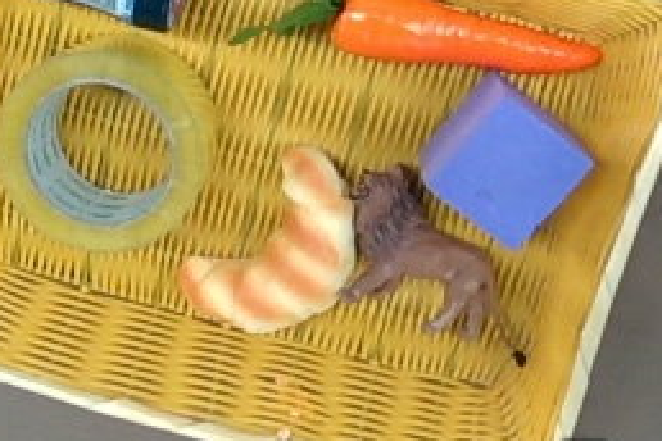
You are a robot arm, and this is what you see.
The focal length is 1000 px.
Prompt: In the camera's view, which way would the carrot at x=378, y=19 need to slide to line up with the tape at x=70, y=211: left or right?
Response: left

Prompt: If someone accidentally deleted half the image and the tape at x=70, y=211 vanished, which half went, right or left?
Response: left

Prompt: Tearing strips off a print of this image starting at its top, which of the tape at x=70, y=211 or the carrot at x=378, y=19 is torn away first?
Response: the carrot

